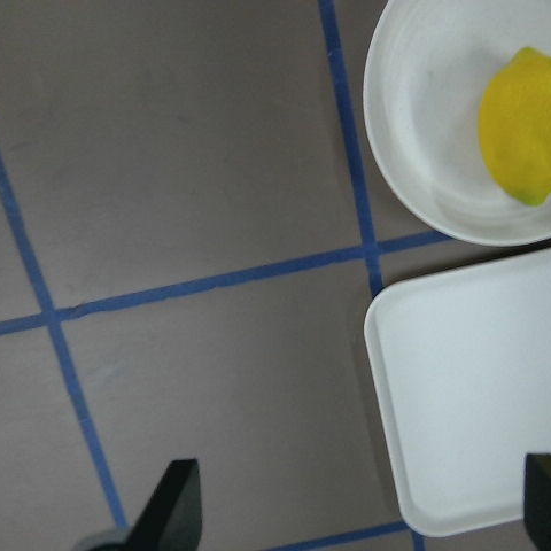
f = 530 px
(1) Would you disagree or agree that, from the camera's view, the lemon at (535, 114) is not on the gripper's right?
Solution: disagree
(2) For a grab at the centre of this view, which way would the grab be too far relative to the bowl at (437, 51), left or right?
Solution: left
